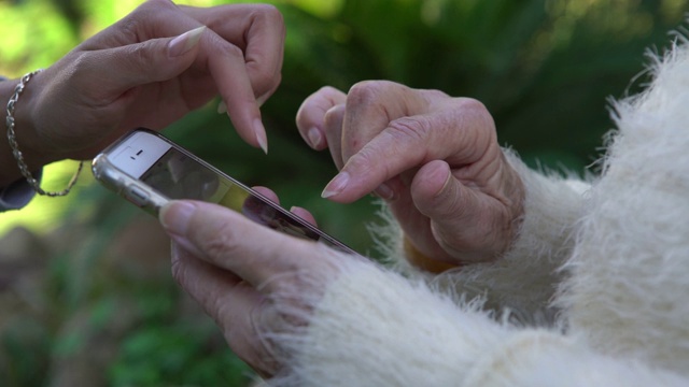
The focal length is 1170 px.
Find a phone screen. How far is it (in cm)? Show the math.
Pixel: (216, 190)
Edge pixels: (154, 165), (318, 235)
Size in pixels = √((318 − 154)² + (235 − 165)²) = 178 px
Real size ≈ 7.7 cm
Distance from the camera = focal length × real size / size in pixels = 1170 × 7.7 / 178 = 50.6 cm
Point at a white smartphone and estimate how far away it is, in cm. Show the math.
Pixel: (188, 180)
Edge pixels: (100, 154), (354, 253)
Size in pixels = √((354 − 100)² + (253 − 154)²) = 273 px
Real size ≈ 11.6 cm
Distance from the camera = focal length × real size / size in pixels = 1170 × 11.6 / 273 = 49.7 cm
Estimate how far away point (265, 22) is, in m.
0.565
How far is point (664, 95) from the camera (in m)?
0.445
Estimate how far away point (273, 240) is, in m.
0.431
